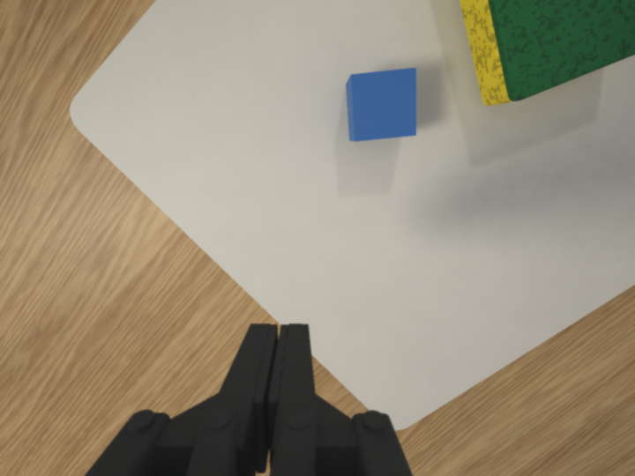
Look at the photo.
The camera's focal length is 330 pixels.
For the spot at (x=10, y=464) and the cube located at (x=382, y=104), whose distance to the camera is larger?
The spot at (x=10, y=464) is the more distant one.

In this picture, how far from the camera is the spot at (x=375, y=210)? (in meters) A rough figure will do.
Maybe 0.20 meters.

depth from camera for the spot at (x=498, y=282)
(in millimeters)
Close to 213 millimeters.

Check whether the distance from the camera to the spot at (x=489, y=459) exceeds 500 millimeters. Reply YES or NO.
NO

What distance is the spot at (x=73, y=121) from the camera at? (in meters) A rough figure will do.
Looks like 0.18 meters.

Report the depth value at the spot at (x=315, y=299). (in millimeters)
It's 217 millimeters away.

